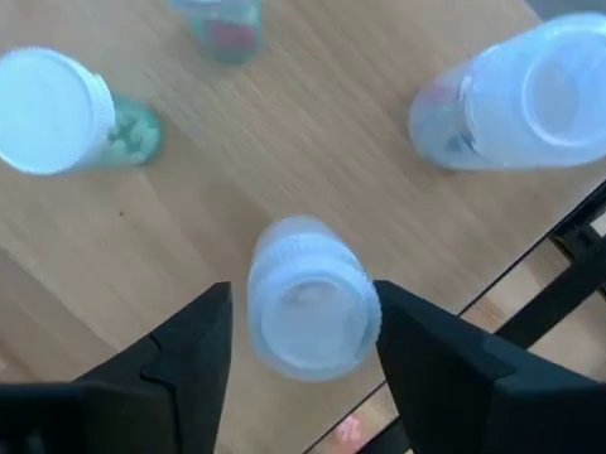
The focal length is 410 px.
Operator: What's the camera's distance to the white cap at (47, 109) in millimetres? Roughly is fine. Format: JSON
Robot: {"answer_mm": 85}
Operator: lateral offset of the white cap at (47, 109) from the gripper fingers in millimetres? Roughly is fine. Format: JSON Positive means right.
Robot: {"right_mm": -57}
Operator: Calculate the gripper-frame translation, excluding approach, that aligns the gripper with the bottle at (540, 105). In millimetres, please. Roughly is fine. Format: JSON Use signs: + is right and down.
Robot: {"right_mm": 49, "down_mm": -49}
Operator: In the wrist-mounted camera's frame, is an up or a down shift needed to point at the white cap at (47, 109)? Format: JSON
Robot: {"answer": "up"}
